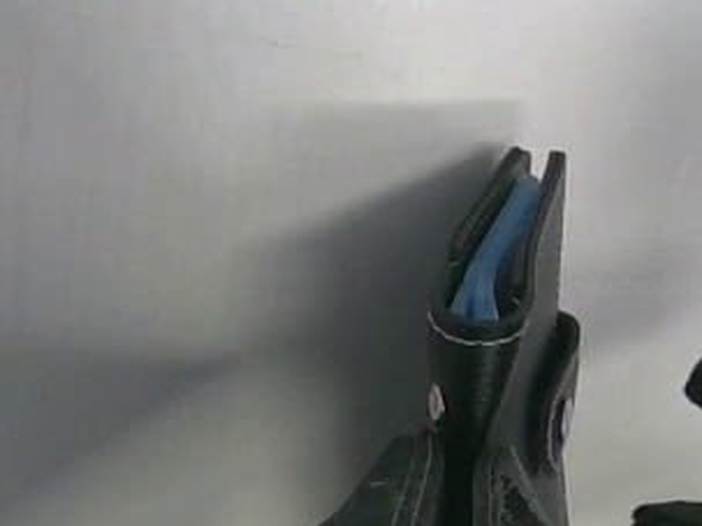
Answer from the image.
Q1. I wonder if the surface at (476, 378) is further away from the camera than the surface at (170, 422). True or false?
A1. false

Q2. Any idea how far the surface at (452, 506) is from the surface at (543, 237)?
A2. 2 inches

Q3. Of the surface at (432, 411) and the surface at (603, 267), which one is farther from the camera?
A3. the surface at (603, 267)

